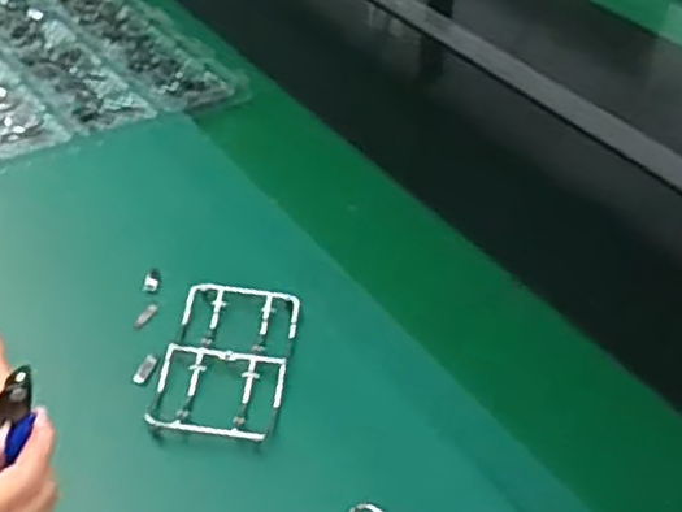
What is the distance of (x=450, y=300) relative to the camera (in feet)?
2.243

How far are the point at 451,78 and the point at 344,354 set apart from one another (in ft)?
4.940

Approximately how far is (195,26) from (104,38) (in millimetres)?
115

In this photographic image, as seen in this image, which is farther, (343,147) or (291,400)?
(343,147)

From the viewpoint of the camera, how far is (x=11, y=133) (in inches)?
34.63

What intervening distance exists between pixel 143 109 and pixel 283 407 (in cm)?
44.0

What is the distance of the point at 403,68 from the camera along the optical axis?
2172 mm

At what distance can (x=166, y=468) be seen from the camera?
0.597 metres

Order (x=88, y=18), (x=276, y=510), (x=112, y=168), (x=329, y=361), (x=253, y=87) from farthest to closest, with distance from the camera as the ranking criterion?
(x=88, y=18) → (x=253, y=87) → (x=112, y=168) → (x=329, y=361) → (x=276, y=510)

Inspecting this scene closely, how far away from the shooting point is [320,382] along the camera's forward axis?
65.7 cm

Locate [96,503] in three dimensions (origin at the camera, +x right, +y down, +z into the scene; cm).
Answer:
(-16.0, 16.2, 56.7)

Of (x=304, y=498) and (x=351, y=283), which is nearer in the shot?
(x=304, y=498)

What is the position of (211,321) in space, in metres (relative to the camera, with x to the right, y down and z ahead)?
(-0.103, 0.052, 0.687)

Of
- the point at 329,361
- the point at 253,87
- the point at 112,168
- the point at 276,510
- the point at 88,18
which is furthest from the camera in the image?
the point at 88,18

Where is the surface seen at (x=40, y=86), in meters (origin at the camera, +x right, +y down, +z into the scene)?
(-0.333, -0.188, 0.962)

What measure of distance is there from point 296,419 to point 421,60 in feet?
5.331

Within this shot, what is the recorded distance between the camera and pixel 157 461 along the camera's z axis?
0.599 m

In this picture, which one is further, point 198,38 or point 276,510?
point 198,38

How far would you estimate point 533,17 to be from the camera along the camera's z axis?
2.015 m

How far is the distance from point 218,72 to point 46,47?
216mm

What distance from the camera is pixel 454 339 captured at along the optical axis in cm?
67.3

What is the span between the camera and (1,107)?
3.018 feet

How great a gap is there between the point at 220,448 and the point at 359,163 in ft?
1.177
